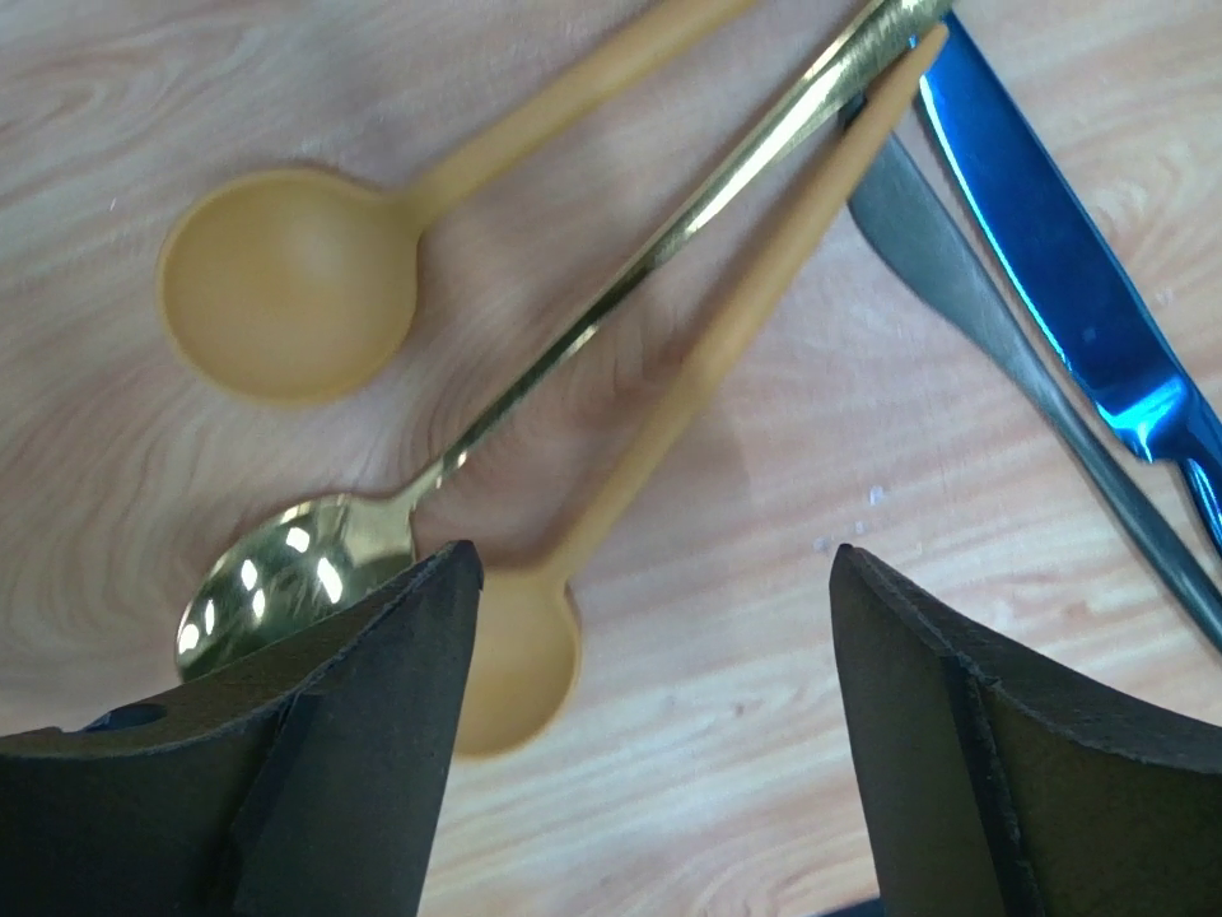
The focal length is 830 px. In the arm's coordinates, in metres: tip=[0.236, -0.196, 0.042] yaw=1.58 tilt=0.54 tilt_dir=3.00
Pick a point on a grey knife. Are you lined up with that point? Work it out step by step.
Grey knife: pixel (1018, 363)
Spot straight below the gripper: (641, 498)
Offset right in the image ≈ 0.081 m
Offset up in the image ≈ 0.030 m
Image right, in the arm's axes = (cos(yaw), sin(yaw)) = (cos(1.58), sin(1.58)) = (-0.009, 1.000)
Image up, in the arm's axes = (-sin(yaw), cos(yaw)) = (-1.000, -0.009)
Move = offset right * image right + offset up * image up = 0.081 * (-0.009, 1.000) + 0.030 * (-1.000, -0.009) = (-0.031, 0.081) m
New position = tip + move = (0.236, -0.196) + (-0.031, 0.081) = (0.205, -0.115) m
Distance to move = sqrt((-0.031)^2 + 0.081^2) = 0.087 m
Lined up (within 0.02 m)? 0.087 >= 0.02, so no
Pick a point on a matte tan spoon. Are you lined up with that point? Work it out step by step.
Matte tan spoon: pixel (281, 287)
Spot straight below the gripper: (641, 498)
Offset right in the image ≈ -0.066 m
Offset up in the image ≈ 0.049 m
Image right, in the arm's axes = (cos(yaw), sin(yaw)) = (cos(1.58), sin(1.58)) = (-0.009, 1.000)
Image up, in the arm's axes = (-sin(yaw), cos(yaw)) = (-1.000, -0.009)
Move = offset right * image right + offset up * image up = -0.066 * (-0.009, 1.000) + 0.049 * (-1.000, -0.009) = (-0.048, -0.066) m
New position = tip + move = (0.236, -0.196) + (-0.048, -0.066) = (0.188, -0.262) m
Distance to move = sqrt((-0.048)^2 + (-0.066)^2) = 0.082 m
Lined up (within 0.02 m)? 0.082 >= 0.02, so no
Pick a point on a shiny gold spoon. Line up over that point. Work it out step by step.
Shiny gold spoon: pixel (281, 573)
Spot straight below the gripper: (641, 498)
Offset right in the image ≈ -0.078 m
Offset up in the image ≈ -0.014 m
Image right, in the arm's axes = (cos(yaw), sin(yaw)) = (cos(1.58), sin(1.58)) = (-0.009, 1.000)
Image up, in the arm's axes = (-sin(yaw), cos(yaw)) = (-1.000, -0.009)
Move = offset right * image right + offset up * image up = -0.078 * (-0.009, 1.000) + (-0.014) * (-1.000, -0.009) = (0.015, -0.078) m
New position = tip + move = (0.236, -0.196) + (0.015, -0.078) = (0.251, -0.274) m
Distance to move = sqrt(0.015^2 + (-0.078)^2) = 0.079 m
Already lined up (within 0.02 m)? 0.079 >= 0.02, so no
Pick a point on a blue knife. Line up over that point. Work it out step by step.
Blue knife: pixel (1076, 306)
Spot straight below the gripper: (641, 498)
Offset right in the image ≈ 0.090 m
Offset up in the image ≈ 0.043 m
Image right, in the arm's axes = (cos(yaw), sin(yaw)) = (cos(1.58), sin(1.58)) = (-0.009, 1.000)
Image up, in the arm's axes = (-sin(yaw), cos(yaw)) = (-1.000, -0.009)
Move = offset right * image right + offset up * image up = 0.090 * (-0.009, 1.000) + 0.043 * (-1.000, -0.009) = (-0.044, 0.090) m
New position = tip + move = (0.236, -0.196) + (-0.044, 0.090) = (0.192, -0.106) m
Distance to move = sqrt((-0.044)^2 + 0.090^2) = 0.100 m
Already lined up (within 0.02 m)? 0.100 >= 0.02, so no
